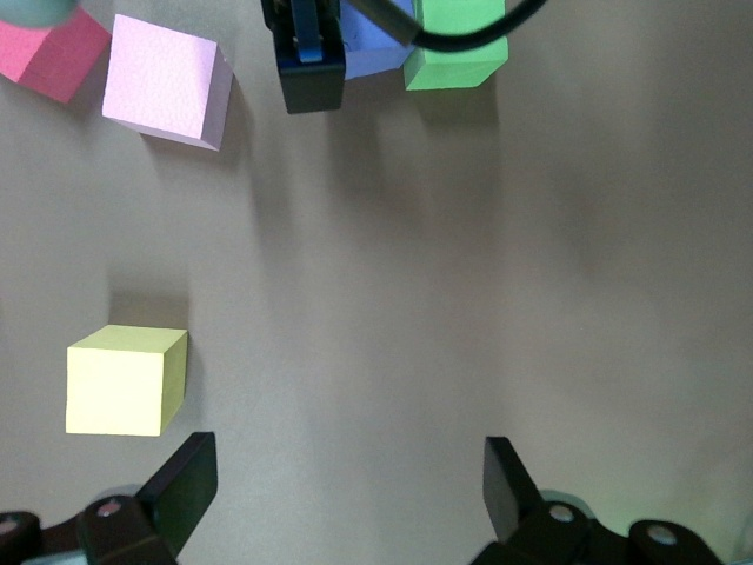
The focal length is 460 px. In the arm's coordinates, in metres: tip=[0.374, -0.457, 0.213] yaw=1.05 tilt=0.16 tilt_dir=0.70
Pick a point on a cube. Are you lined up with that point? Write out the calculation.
Cube: at (126, 370)
Where the gripper would land: (326, 325)
Error right in the image ≈ -0.136 m
Error up in the image ≈ -0.010 m
Image right, in the arm's axes = (cos(yaw), sin(yaw)) = (cos(1.05), sin(1.05)) = (0.498, 0.867)
Image up, in the arm's axes = (-sin(yaw), cos(yaw)) = (-0.867, 0.498)
Move = error right × image right + error up × image up = -0.136 × (0.498, 0.867) + (-0.010) × (-0.867, 0.498) = (-0.059, -0.123) m
Target = tip + move = (0.374, -0.457) + (-0.059, -0.123) = (0.315, -0.580) m
Length of the move = √((-0.059)² + (-0.123)²) = 0.136 m
Lined up (within 0.02 m)? 0.136 ≥ 0.02, so no
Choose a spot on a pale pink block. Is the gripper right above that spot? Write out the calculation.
Pale pink block: at (51, 59)
Where the gripper would land: (326, 325)
Error right in the image ≈ -0.170 m
Error up in the image ≈ 0.190 m
Image right, in the arm's axes = (cos(yaw), sin(yaw)) = (cos(1.05), sin(1.05)) = (0.498, 0.867)
Image up, in the arm's axes = (-sin(yaw), cos(yaw)) = (-0.867, 0.498)
Move = error right × image right + error up × image up = -0.170 × (0.498, 0.867) + 0.190 × (-0.867, 0.498) = (-0.249, -0.053) m
Target = tip + move = (0.374, -0.457) + (-0.249, -0.053) = (0.125, -0.510) m
Length of the move = √((-0.249)² + (-0.053)²) = 0.255 m
Lined up (within 0.02 m)? 0.255 ≥ 0.02, so no
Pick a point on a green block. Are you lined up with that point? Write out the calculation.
Green block: at (430, 70)
Where the gripper would land: (326, 325)
Error right in the image ≈ 0.075 m
Error up in the image ≈ 0.191 m
Image right, in the arm's axes = (cos(yaw), sin(yaw)) = (cos(1.05), sin(1.05)) = (0.498, 0.867)
Image up, in the arm's axes = (-sin(yaw), cos(yaw)) = (-0.867, 0.498)
Move = error right × image right + error up × image up = 0.075 × (0.498, 0.867) + 0.191 × (-0.867, 0.498) = (-0.128, 0.160) m
Target = tip + move = (0.374, -0.457) + (-0.128, 0.160) = (0.246, -0.297) m
Length of the move = √((-0.128)² + 0.160²) = 0.205 m
Lined up (within 0.02 m)? 0.205 ≥ 0.02, so no
